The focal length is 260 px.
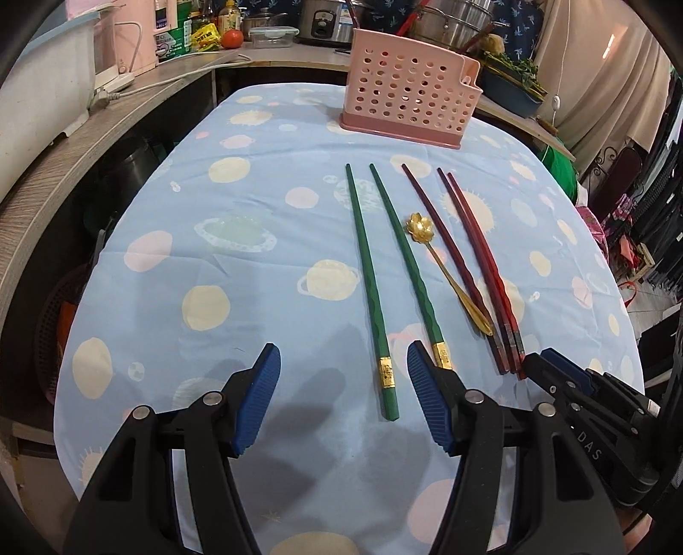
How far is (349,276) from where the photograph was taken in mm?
189

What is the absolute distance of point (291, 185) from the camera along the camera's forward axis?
0.234 meters

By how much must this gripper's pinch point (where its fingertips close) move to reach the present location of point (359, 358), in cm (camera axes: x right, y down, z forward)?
(1.1, 1.6, 2.7)

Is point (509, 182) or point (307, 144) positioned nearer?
point (307, 144)

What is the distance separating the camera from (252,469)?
0.110m

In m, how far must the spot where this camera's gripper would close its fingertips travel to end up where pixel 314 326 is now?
0.038

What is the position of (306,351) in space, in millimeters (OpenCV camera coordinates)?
(-22, 46, 155)

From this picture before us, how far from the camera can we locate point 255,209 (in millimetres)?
212

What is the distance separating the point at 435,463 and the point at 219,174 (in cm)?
30.6

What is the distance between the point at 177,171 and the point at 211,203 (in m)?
0.083

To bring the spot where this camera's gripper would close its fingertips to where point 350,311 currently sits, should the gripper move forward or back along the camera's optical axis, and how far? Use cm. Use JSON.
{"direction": "forward", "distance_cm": 4.3}

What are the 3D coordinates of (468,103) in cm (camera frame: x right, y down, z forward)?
(17.8, -24.3, 27.8)

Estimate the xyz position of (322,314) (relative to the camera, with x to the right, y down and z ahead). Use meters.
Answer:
(-0.013, 0.025, 0.169)

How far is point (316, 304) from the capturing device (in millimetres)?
173

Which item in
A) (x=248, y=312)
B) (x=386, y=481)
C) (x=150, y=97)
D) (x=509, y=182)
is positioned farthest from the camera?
(x=509, y=182)

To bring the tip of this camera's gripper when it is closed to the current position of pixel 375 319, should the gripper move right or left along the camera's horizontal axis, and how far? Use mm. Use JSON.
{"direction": "right", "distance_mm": 22}

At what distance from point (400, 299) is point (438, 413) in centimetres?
11.3

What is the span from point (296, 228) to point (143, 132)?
1.555ft

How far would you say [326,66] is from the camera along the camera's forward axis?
45.2 cm

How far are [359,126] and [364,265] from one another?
9.10 inches

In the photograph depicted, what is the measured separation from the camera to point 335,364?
6.02 inches

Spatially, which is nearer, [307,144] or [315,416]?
[315,416]

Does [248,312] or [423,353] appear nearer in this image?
[423,353]

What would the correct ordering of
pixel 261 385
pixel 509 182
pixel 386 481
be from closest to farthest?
pixel 261 385 → pixel 386 481 → pixel 509 182

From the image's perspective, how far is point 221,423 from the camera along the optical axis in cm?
6.4

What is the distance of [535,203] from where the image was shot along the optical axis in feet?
0.978

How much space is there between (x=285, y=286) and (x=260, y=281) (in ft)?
0.059
